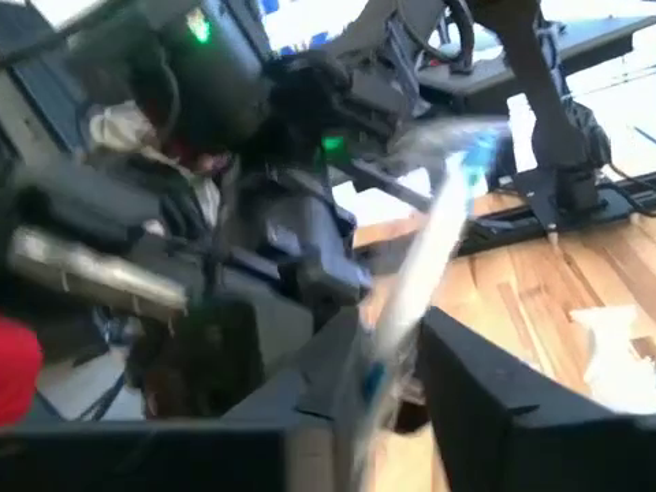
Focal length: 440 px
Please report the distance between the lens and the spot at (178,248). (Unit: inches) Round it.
6 in
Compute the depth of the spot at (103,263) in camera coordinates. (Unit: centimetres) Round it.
15 cm
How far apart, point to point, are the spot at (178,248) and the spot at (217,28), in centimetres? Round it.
9 cm
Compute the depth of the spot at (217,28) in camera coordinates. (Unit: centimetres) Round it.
18 cm
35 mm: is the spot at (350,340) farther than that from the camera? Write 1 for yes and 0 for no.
1
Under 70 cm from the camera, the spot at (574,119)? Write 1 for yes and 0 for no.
1
